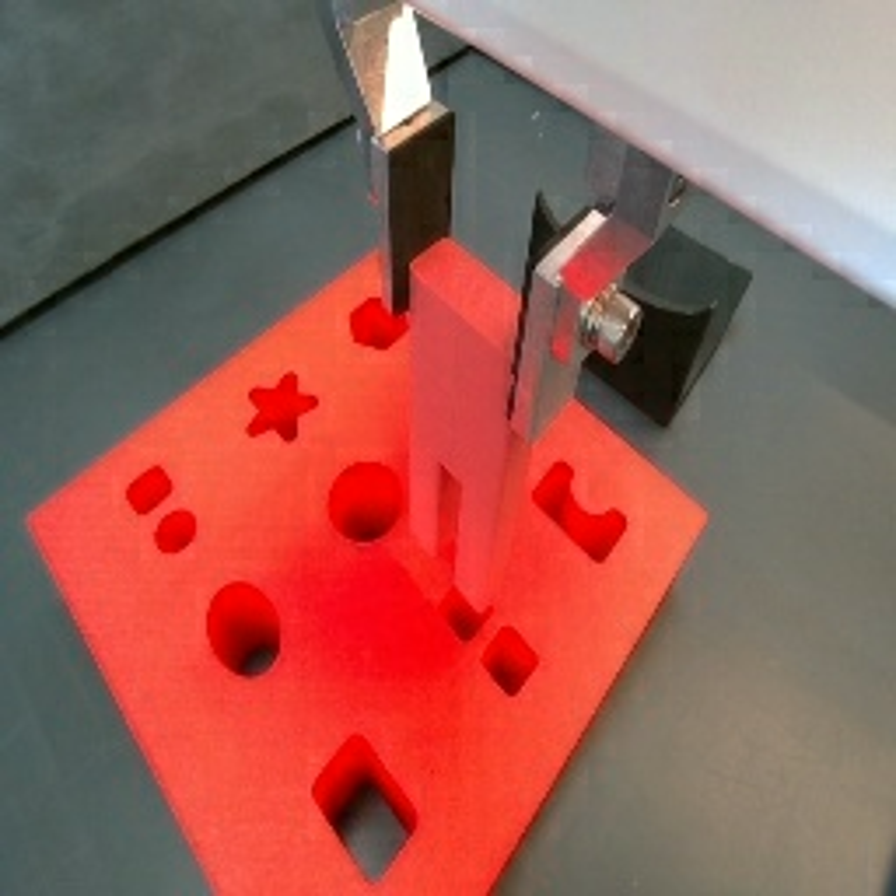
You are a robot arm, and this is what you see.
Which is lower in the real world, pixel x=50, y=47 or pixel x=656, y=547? pixel x=656, y=547
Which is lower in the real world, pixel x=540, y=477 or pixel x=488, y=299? pixel x=540, y=477
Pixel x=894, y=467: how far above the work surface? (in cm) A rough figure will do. 0
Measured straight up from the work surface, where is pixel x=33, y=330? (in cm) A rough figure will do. 0
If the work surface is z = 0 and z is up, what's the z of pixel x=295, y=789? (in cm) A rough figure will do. 5
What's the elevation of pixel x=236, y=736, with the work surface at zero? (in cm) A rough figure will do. 5
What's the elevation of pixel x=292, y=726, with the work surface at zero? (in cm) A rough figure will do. 5
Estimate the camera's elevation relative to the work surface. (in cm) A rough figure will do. 26
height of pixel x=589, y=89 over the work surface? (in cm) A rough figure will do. 23
